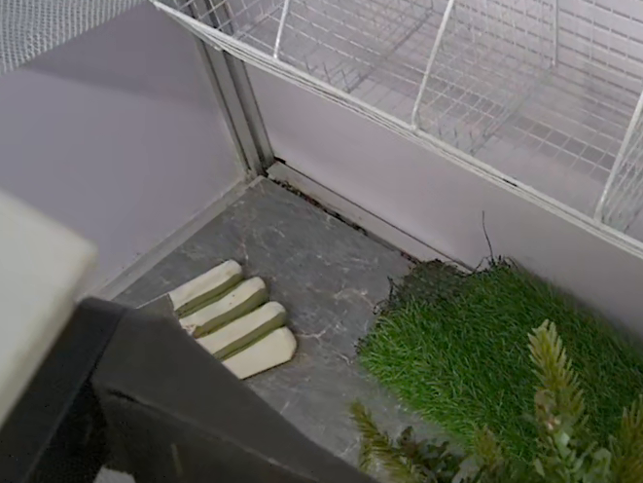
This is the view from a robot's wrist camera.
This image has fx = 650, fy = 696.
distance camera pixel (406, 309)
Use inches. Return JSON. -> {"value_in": 24.6}
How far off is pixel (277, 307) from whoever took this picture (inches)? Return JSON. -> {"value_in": 27.7}
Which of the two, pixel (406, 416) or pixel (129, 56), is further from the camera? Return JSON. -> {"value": "pixel (129, 56)"}
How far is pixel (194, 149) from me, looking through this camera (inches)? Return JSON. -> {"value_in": 32.7}
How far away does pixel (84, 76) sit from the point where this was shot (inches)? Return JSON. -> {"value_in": 28.7}
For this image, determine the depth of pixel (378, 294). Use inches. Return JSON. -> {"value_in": 27.5}
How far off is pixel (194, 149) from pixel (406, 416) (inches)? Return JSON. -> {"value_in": 15.7}
